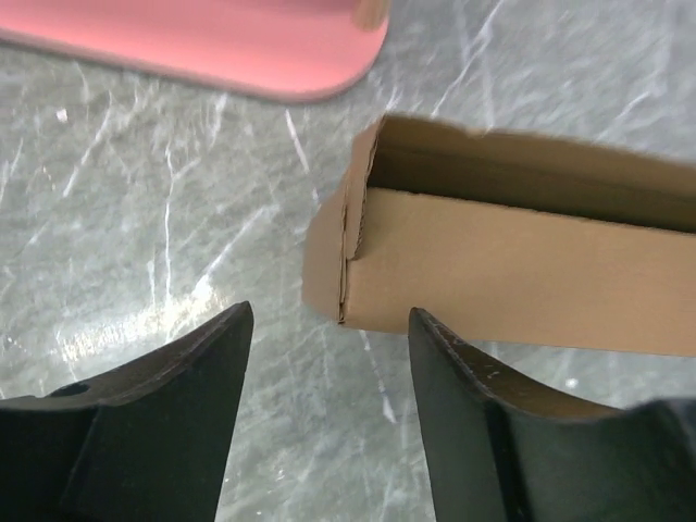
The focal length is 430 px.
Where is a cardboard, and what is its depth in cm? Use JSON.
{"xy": [527, 238], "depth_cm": 19.7}
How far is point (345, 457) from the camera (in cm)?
34.5
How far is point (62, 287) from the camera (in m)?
0.325
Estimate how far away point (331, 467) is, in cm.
34.1
